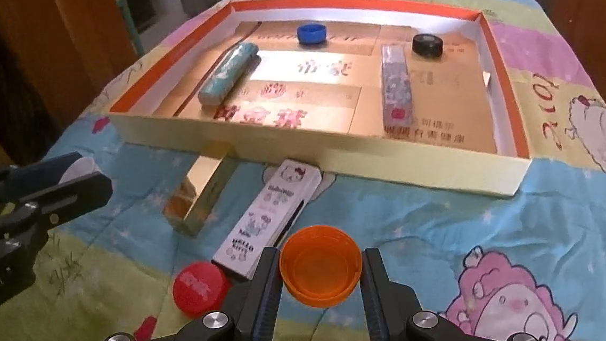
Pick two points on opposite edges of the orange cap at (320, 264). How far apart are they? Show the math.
True span: about 3.0 cm
Opposite edges: (320, 225), (320, 307)
Span in the image = 307 - 225 = 82 px
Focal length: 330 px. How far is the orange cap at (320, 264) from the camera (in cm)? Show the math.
Distance = focal length * true span / span in the image = 330 * 3.0 / 82 = 12.1 cm
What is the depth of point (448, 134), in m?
0.215
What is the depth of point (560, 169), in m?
0.187
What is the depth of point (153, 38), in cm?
212.5
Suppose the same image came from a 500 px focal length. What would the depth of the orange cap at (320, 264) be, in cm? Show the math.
Distance = focal length * true span / span in the image = 500 * 3.0 / 82 = 18.3 cm
